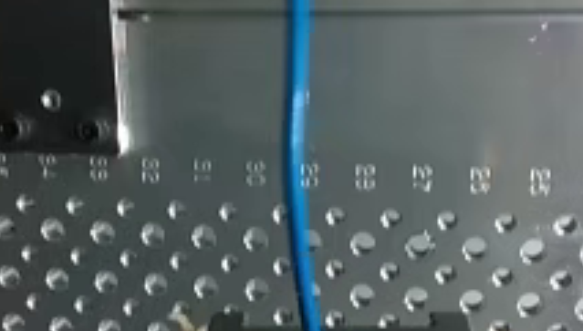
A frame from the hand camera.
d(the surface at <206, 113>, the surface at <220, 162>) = 0.018 meters.
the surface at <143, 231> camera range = 0.312 meters.
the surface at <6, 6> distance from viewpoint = 0.305 meters.
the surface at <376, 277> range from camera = 0.297 meters.
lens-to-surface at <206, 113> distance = 0.300 meters.
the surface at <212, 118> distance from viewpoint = 0.300 meters.
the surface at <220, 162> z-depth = 0.302 meters.
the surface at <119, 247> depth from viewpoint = 0.315 meters.
